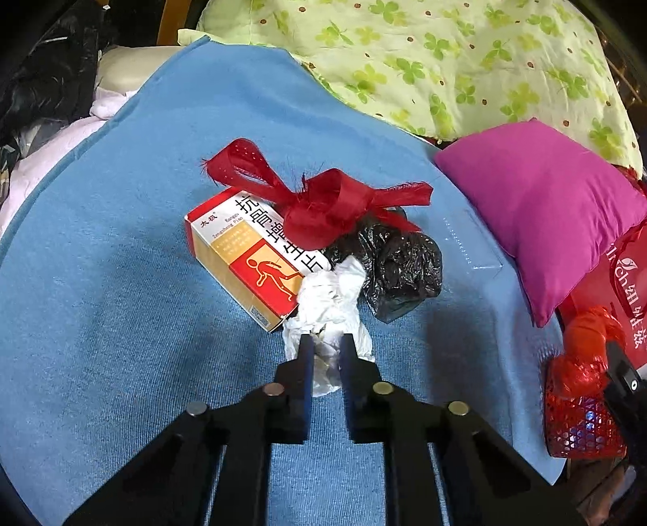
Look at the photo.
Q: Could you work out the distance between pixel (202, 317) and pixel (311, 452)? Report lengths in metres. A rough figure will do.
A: 0.11 metres
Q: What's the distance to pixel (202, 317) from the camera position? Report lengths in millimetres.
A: Maybe 141 millimetres.
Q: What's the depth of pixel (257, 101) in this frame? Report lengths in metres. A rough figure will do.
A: 0.31 metres, roughly.
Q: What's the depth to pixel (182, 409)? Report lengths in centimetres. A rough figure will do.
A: 11 centimetres or so.
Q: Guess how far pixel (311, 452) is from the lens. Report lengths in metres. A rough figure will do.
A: Around 0.12 metres.
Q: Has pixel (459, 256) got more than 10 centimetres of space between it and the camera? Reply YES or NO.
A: YES.
